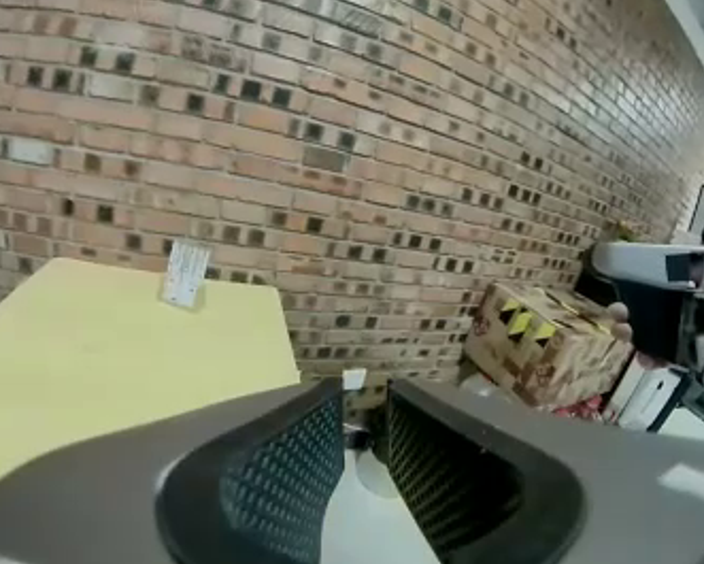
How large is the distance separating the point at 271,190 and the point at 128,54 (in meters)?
0.476

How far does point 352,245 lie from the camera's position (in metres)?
0.922

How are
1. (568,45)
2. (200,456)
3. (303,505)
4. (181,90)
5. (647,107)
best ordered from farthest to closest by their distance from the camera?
(647,107) → (568,45) → (181,90) → (303,505) → (200,456)

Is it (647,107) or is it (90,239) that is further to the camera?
(647,107)

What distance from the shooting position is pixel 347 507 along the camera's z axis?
113.3 cm

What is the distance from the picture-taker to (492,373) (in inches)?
44.44

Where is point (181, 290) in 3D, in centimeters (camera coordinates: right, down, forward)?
(-37.9, 2.7, 67.4)

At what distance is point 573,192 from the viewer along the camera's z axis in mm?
1136

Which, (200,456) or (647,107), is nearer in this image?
(200,456)

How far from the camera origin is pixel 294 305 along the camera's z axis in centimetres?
95.4

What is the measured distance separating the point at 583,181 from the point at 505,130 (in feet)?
1.776

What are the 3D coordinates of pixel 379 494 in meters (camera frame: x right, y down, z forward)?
(0.104, 0.842, 1.174)

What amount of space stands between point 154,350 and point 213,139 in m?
0.485

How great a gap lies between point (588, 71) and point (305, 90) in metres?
1.111

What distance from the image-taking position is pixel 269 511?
75 millimetres

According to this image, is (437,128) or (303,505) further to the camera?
(437,128)

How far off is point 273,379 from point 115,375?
26.8 cm

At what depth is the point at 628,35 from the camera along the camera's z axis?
0.873 metres

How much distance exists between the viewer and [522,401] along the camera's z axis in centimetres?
99.8

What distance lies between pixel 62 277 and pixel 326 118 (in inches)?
29.70

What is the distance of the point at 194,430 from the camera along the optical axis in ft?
0.245

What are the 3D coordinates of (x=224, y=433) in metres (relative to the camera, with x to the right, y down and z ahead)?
(-0.031, 0.038, 0.075)

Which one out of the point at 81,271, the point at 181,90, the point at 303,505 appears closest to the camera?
the point at 303,505
